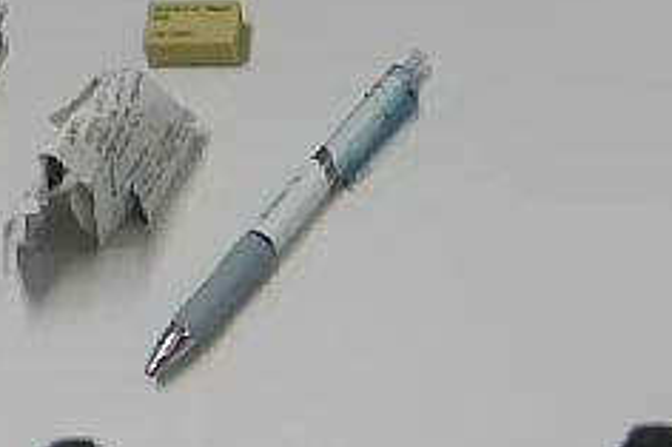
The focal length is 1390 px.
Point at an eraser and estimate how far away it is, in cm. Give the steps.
Pixel: (186, 32)
Opposite edges: (146, 34), (246, 34)
Size in the image = 246 − 146 = 100 px
Real size ≈ 3.4 cm
Distance = focal length × real size / size in the image = 1390 × 3.4 / 100 = 47.3 cm
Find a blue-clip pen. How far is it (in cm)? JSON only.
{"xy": [388, 103], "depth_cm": 44.5}
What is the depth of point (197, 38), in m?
0.466
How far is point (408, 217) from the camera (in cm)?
42.6
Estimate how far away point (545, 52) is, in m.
0.466
